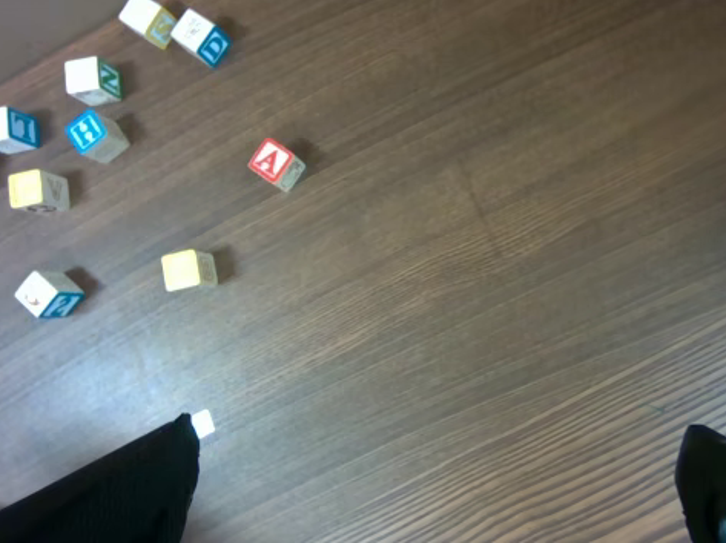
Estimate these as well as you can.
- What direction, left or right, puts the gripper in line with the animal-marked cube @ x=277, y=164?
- Left.
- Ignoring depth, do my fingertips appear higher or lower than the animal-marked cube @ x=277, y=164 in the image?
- Lower.
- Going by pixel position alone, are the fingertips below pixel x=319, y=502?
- No.
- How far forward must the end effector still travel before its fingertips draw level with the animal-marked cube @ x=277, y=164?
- 339 millimetres.
